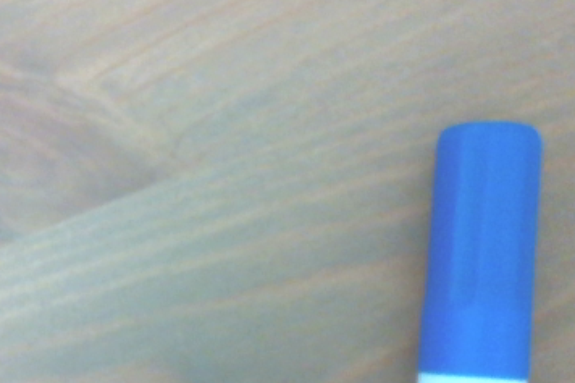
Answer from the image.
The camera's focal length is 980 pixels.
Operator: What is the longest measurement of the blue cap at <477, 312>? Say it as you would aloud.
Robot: three centimetres
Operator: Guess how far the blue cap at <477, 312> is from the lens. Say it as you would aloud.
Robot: thirteen centimetres
